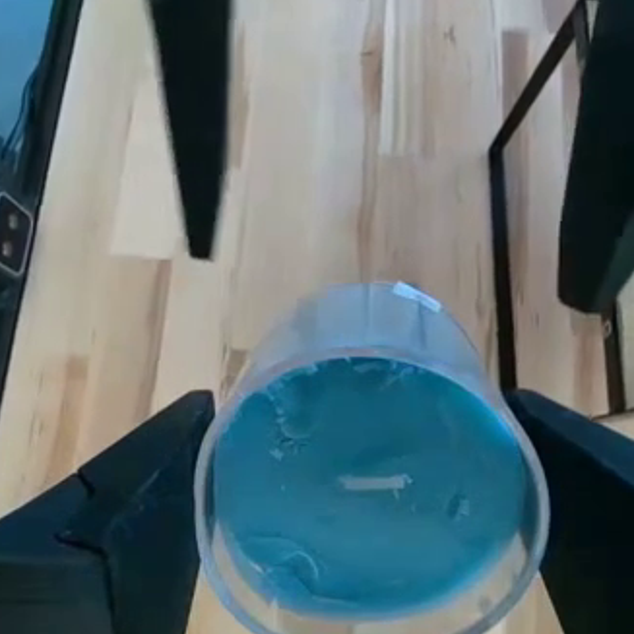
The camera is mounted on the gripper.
**Question:** Give me the fingertip distance to the blue candle at (369,472).
**Answer:** about 0.7 inches

